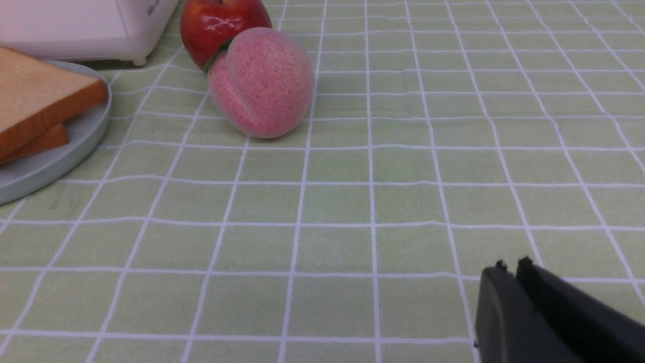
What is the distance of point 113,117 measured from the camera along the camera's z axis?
1.266ft

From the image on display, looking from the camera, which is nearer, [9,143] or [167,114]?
[9,143]

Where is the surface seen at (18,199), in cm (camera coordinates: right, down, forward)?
(-21.7, 0.7, 31.8)

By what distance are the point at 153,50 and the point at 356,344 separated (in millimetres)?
360

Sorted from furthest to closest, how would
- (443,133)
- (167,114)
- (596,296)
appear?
(167,114) → (443,133) → (596,296)

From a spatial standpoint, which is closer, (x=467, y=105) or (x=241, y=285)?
(x=241, y=285)

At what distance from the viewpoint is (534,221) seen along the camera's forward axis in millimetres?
290

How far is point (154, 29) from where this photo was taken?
1.454 feet

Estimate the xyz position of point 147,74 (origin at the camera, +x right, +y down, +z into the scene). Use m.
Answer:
(-0.175, -0.109, 0.434)

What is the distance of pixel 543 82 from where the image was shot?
40.9cm

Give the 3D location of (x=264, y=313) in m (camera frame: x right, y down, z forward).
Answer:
(-0.037, 0.067, 0.247)

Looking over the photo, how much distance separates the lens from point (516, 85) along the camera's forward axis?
408 mm

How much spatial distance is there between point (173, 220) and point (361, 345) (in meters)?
0.148

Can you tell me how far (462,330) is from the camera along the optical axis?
23.7cm

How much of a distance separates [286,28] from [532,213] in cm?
34.1

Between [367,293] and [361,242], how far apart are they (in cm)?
3.7

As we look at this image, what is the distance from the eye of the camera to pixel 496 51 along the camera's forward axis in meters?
0.457

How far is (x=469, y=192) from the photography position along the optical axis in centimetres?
31.0

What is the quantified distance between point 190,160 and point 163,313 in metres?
0.130

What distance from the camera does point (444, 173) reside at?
0.326 meters

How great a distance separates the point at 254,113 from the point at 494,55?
26.1 cm

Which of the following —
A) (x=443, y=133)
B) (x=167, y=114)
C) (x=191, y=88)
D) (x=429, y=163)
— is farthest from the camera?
(x=191, y=88)

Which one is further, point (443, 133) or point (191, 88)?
point (191, 88)
